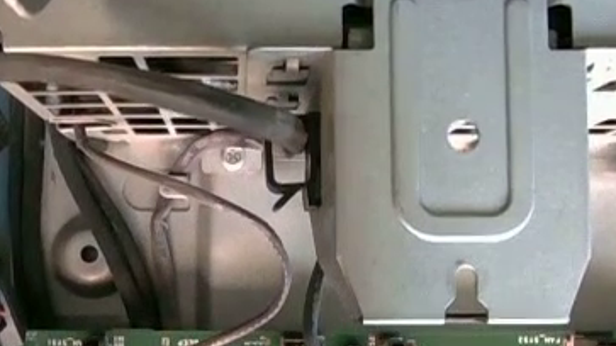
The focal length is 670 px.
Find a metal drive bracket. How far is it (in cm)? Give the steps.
Position in the image: (455, 151)
Edge pixels: (324, 106), (584, 106)
Apparent size = 584 - 324 = 260 px
Real size ≈ 4.9 cm
Distance from the camera = focal length · real size / apparent size = 670 · 4.9 / 260 = 12.6 cm
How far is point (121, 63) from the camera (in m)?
0.14
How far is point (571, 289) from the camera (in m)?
0.13
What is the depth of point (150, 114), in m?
0.19
